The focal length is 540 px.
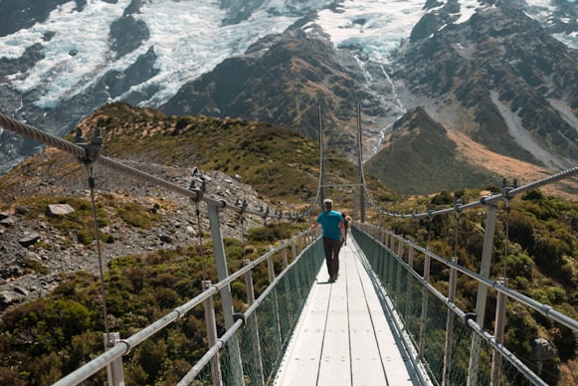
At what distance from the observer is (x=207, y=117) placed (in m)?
63.2

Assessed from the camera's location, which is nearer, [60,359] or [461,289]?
[60,359]

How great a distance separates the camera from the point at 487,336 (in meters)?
3.13

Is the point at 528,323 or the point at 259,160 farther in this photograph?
the point at 259,160

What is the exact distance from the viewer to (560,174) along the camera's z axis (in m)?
2.63

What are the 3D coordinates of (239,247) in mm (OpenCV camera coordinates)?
(-1602, 1789, 18021)

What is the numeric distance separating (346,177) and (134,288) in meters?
44.2

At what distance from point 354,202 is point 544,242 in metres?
29.9

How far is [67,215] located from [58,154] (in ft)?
88.5

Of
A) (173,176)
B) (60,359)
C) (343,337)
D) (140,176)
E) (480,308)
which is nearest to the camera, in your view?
(140,176)

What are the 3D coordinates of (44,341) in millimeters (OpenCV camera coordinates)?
(-4835, 2962, 11163)

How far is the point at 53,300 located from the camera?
40.3 feet

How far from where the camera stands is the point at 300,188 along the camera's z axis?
4264cm

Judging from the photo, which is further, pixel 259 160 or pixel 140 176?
pixel 259 160

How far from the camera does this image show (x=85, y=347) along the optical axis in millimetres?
10886

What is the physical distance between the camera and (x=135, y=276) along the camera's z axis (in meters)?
14.4

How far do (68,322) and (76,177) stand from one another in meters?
21.5

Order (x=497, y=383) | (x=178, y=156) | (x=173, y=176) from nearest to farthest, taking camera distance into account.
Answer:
(x=497, y=383) < (x=173, y=176) < (x=178, y=156)

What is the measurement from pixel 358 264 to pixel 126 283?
6.12m

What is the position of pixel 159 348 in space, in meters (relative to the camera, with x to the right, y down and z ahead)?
(-2.43, 2.96, 10.50)

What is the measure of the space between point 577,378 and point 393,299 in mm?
5083

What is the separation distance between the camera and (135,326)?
11974 millimetres

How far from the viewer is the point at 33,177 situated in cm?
3826
